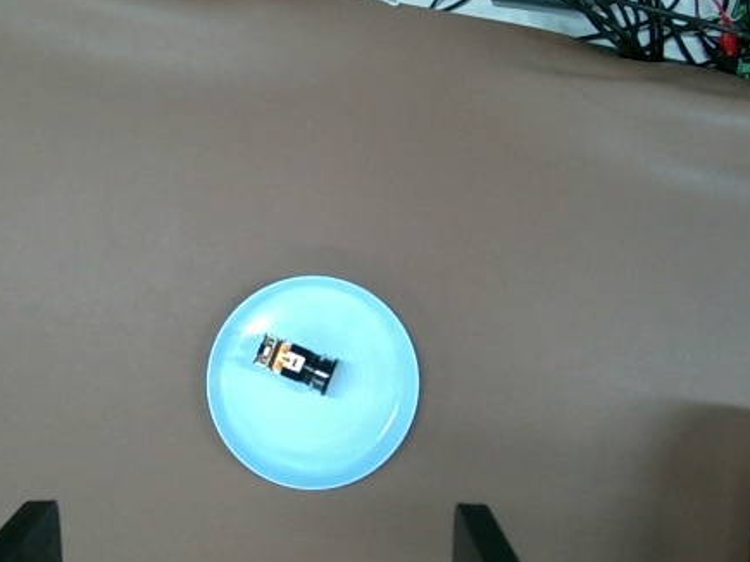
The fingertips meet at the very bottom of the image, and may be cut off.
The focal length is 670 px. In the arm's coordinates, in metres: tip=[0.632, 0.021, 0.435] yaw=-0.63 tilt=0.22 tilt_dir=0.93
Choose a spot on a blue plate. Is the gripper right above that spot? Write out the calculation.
Blue plate: pixel (306, 440)
Where the gripper would land: (288, 421)
Gap right in the picture ~ 0.015 m
Gap up in the picture ~ -0.016 m
Picture right, in the arm's axes = (cos(yaw), sin(yaw)) = (cos(-0.63), sin(-0.63)) = (0.808, -0.589)
Picture up, in the arm's axes = (-sin(yaw), cos(yaw)) = (0.589, 0.808)
Move = gap right * picture right + gap up * picture up = 0.015 * (0.808, -0.589) + (-0.016) * (0.589, 0.808) = (0.003, -0.022) m
New position = tip + move = (0.632, 0.021) + (0.003, -0.022) = (0.635, -0.001) m
Length of the move = sqrt(0.003**2 + (-0.022)**2) = 0.022 m
Lined up (within 0.02 m)? 0.022 >= 0.02, so no
